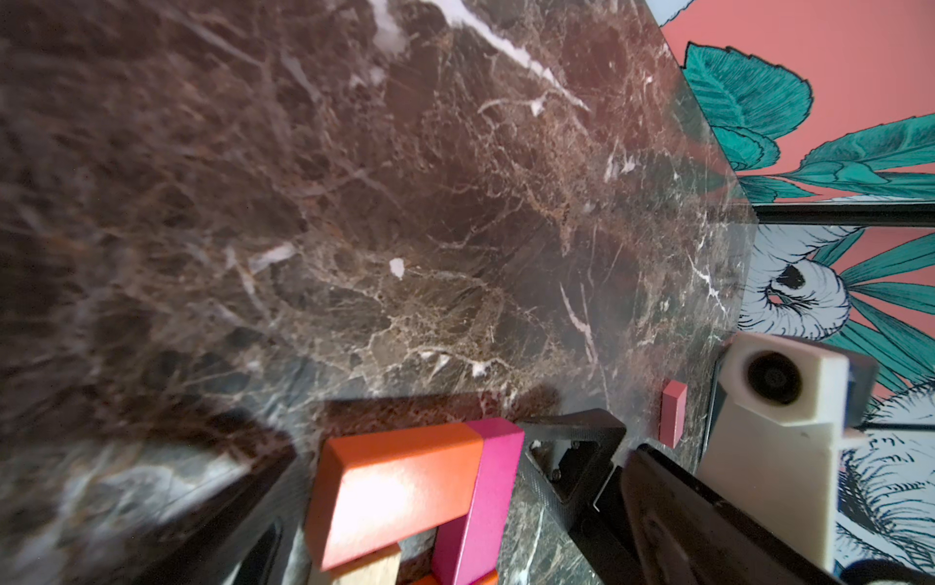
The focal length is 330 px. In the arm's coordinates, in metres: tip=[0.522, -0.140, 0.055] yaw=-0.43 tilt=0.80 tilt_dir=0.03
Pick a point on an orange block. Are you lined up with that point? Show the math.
Orange block: at (399, 492)
Spot straight below the gripper: (409, 430)
Gap right in the picture ≈ -0.008 m
Gap up in the picture ≈ -0.014 m
Picture right, in the arm's axes = (cos(yaw), sin(yaw)) = (cos(-0.43), sin(-0.43)) = (0.909, -0.417)
Picture up, in the arm's axes = (-sin(yaw), cos(yaw)) = (0.417, 0.909)
Move = gap right × picture right + gap up × picture up = -0.008 × (0.909, -0.417) + (-0.014) × (0.417, 0.909) = (-0.013, -0.009) m
New position = tip + move = (0.522, -0.140) + (-0.013, -0.009) = (0.509, -0.149) m
Length of the move = √((-0.013)² + (-0.009)²) = 0.016 m
Lined up (within 0.02 m)? 0.016 < 0.02, so yes
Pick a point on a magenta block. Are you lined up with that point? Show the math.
Magenta block: at (480, 502)
Spot straight below the gripper: (409, 430)
Gap right in the picture ≈ 0.030 m
Gap up in the picture ≈ -0.040 m
Picture right, in the arm's axes = (cos(yaw), sin(yaw)) = (cos(-0.43), sin(-0.43)) = (0.909, -0.417)
Picture up, in the arm's axes = (-sin(yaw), cos(yaw)) = (0.417, 0.909)
Move = gap right × picture right + gap up × picture up = 0.030 × (0.909, -0.417) + (-0.040) × (0.417, 0.909) = (0.011, -0.049) m
New position = tip + move = (0.522, -0.140) + (0.011, -0.049) = (0.533, -0.189) m
Length of the move = √(0.011² + (-0.049)²) = 0.050 m
Lined up (within 0.02 m)? 0.050 ≥ 0.02, so no
